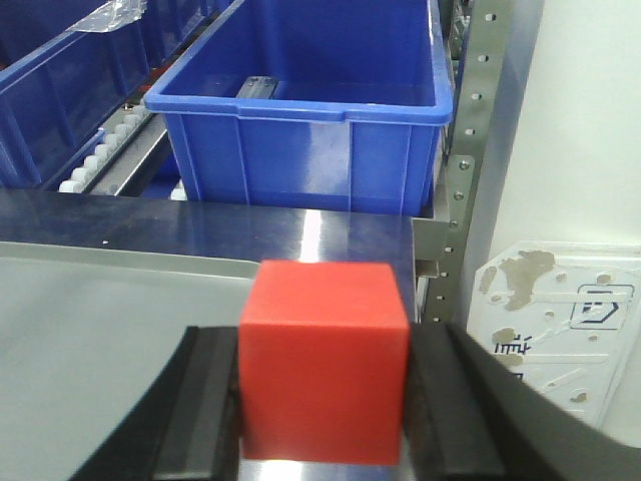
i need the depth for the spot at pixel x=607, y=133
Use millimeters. Roughly 730 mm from the viewpoint.
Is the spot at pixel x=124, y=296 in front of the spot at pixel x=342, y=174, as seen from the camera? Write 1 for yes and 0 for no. 1
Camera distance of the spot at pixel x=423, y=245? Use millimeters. The camera is 630 mm from the spot at pixel x=423, y=245.
